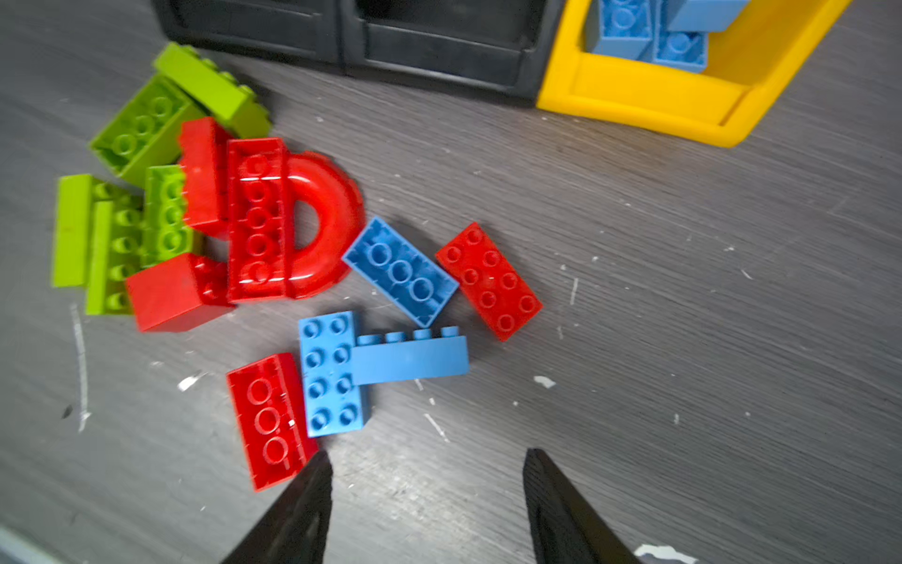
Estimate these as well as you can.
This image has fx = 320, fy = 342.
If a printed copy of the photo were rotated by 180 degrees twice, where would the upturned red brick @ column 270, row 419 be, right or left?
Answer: left
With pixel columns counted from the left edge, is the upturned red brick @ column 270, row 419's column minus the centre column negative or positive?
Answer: negative
